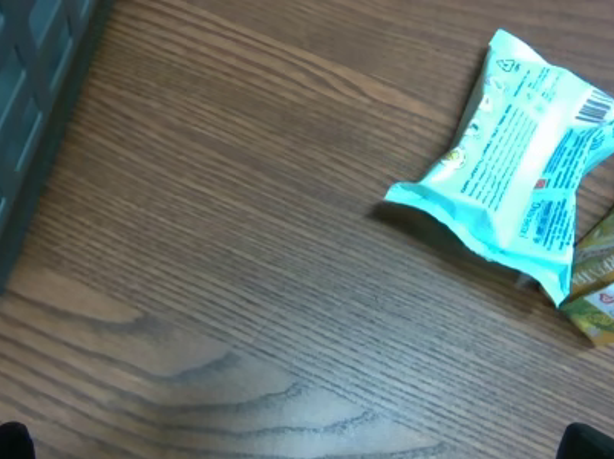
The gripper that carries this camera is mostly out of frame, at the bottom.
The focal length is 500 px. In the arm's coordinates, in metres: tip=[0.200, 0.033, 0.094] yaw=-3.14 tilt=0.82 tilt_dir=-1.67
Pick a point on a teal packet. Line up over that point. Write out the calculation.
Teal packet: at (545, 124)
Spot straight below the gripper: (254, 456)
Error right in the image ≈ 0.128 m
Error up in the image ≈ 0.146 m
Image right, in the arm's axes = (cos(yaw), sin(yaw)) = (cos(-3.14), sin(-3.14)) = (-1.000, -0.002)
Image up, in the arm's axes = (-sin(yaw), cos(yaw)) = (0.002, -1.000)
Move = error right * image right + error up * image up = 0.128 * (-1.000, -0.002) + 0.146 * (0.002, -1.000) = (-0.128, -0.146) m
New position = tip + move = (0.200, 0.033) + (-0.128, -0.146) = (0.072, -0.113) m
Length of the move = sqrt((-0.128)^2 + (-0.146)^2) = 0.194 m
Already lined up (within 0.02 m)? 0.194 >= 0.02, so no
